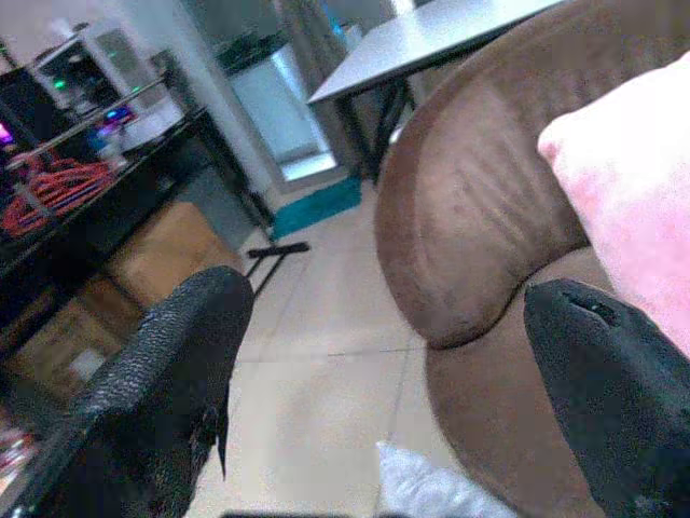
dist pixel 632,437 to pixel 648,410 (inches): 0.2
farther of pixel 539,339 and pixel 662,482: pixel 539,339
viewer distance to pixel 507,346 (inches): 27.4
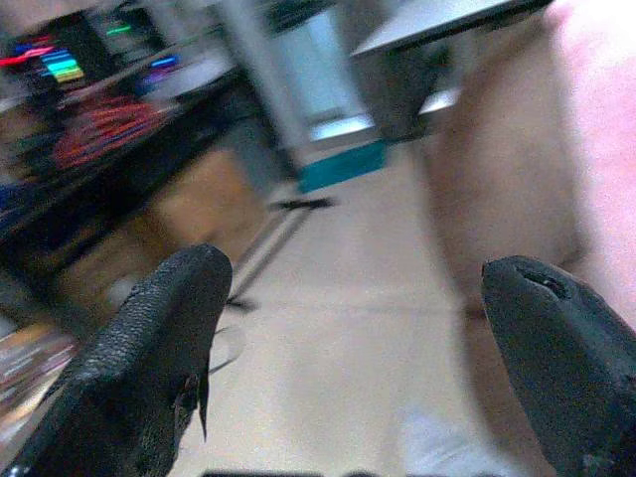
dist pixel 497,335 to pixel 503,304 (inches): 0.4
farther of pixel 523,228 and pixel 562,450: pixel 523,228
viewer distance to pixel 497,335 (inches): 3.8
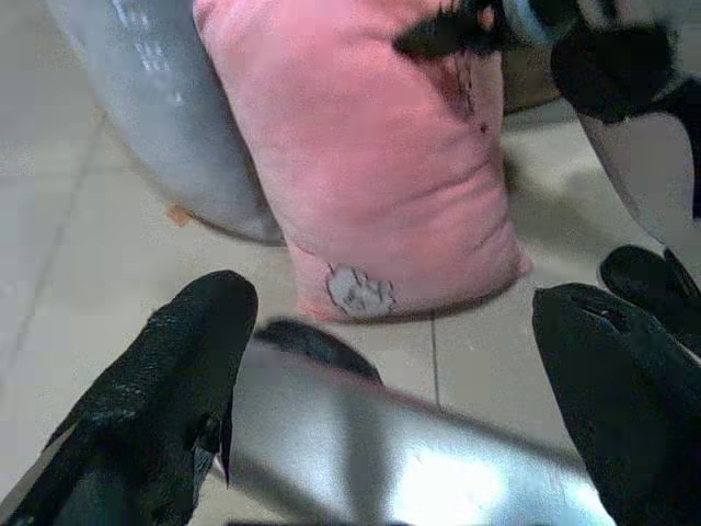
dist pixel 194,421 to pixel 664,484 (inches): 2.7
farther of pixel 233,77 and pixel 500,336: pixel 500,336
viewer distance to pixel 669,384 (inches): 2.5
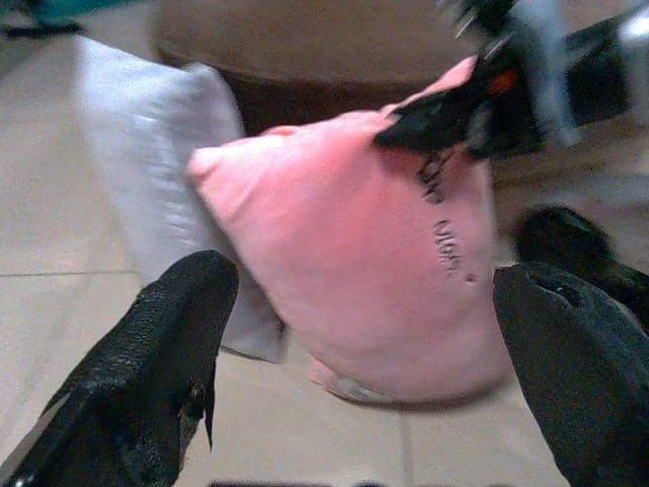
dist pixel 303,122 to pixel 223,154 (inches): 4.3
farther of pixel 302,172 and pixel 605,111: pixel 302,172
viewer distance to pixel 154,147 (inches): 15.8
